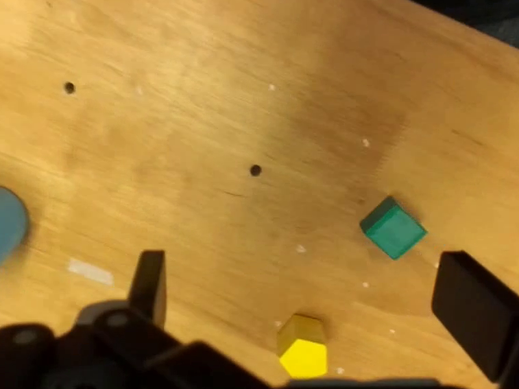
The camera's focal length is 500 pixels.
<question>Find the true width of the block near [391, 228]. In cm, please. Reply in plain English.</question>
<answer>Side to side, the width of the block near [391, 228] is about 3.9 cm.</answer>
